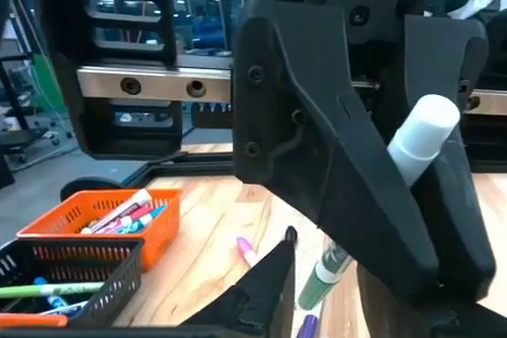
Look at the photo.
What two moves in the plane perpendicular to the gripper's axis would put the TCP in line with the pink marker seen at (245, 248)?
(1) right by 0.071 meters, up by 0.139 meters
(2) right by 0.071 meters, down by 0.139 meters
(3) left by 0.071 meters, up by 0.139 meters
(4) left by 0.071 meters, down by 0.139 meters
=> (4) left by 0.071 meters, down by 0.139 meters
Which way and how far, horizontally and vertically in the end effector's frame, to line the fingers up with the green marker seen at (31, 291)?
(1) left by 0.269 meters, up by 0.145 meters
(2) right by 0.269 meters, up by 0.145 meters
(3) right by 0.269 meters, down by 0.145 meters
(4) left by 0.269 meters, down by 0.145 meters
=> (4) left by 0.269 meters, down by 0.145 meters
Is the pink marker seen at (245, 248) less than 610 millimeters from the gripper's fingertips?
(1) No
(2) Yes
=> (2) Yes
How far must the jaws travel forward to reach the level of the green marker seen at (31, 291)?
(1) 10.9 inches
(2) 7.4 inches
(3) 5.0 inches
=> (2) 7.4 inches
